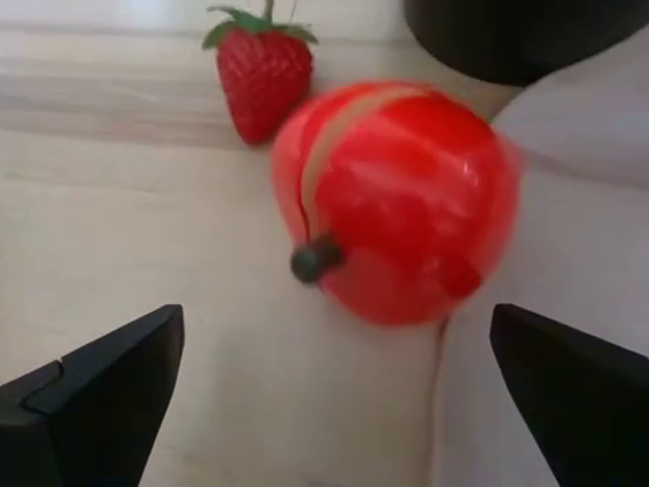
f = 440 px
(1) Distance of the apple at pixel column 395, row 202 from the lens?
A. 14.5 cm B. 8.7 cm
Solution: B.
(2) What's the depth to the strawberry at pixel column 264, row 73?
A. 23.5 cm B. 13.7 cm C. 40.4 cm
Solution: B.
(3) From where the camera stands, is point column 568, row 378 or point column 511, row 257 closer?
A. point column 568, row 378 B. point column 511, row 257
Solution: A.
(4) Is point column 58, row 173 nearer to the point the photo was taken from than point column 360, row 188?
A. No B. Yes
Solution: A.
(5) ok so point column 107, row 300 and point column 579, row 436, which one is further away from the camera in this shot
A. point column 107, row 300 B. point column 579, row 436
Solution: A.
